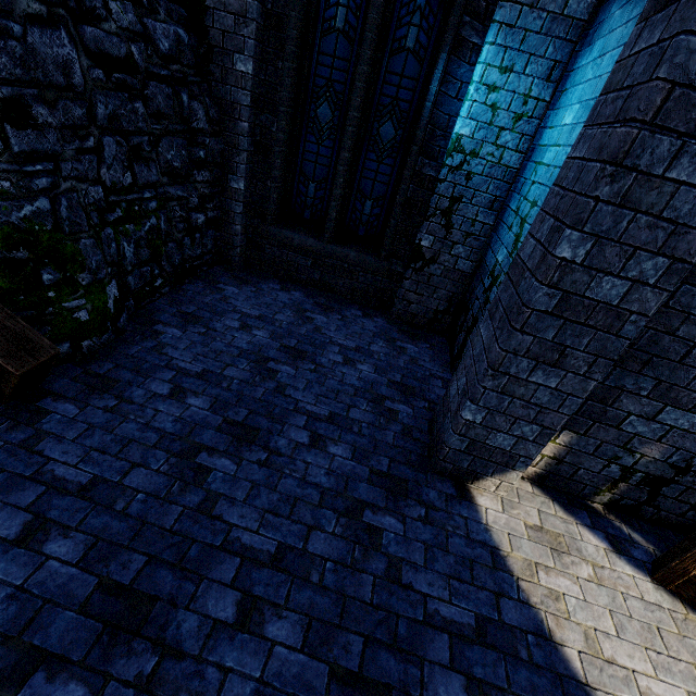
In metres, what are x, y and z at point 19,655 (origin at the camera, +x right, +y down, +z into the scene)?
(-1.71, 1.60, 1.81)

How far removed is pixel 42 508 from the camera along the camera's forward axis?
94.3 inches

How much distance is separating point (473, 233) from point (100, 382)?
501cm

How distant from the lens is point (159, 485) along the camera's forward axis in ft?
8.91

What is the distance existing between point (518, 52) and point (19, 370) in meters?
5.91

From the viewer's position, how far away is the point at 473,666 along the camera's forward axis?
224 cm

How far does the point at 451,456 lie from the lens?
3.33m

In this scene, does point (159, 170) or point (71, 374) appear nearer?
point (71, 374)

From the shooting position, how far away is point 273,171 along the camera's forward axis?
5406 mm

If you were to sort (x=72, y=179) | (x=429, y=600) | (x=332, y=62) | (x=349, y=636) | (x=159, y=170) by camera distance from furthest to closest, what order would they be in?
1. (x=332, y=62)
2. (x=159, y=170)
3. (x=72, y=179)
4. (x=429, y=600)
5. (x=349, y=636)

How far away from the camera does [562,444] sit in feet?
11.0

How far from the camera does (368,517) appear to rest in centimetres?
292

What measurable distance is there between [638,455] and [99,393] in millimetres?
5096

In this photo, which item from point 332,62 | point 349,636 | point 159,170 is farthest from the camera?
point 332,62

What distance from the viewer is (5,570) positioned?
2078 mm

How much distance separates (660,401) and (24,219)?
5.55 metres

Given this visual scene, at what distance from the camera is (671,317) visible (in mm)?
2590

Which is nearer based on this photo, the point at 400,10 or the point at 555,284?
the point at 555,284

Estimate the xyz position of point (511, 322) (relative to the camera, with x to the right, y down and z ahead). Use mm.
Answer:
(1235, -193, 2625)

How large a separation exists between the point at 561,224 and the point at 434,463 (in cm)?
234

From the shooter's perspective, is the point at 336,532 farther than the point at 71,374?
No

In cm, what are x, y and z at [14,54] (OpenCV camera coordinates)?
(-247, -217, 258)

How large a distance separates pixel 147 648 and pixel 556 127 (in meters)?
5.86
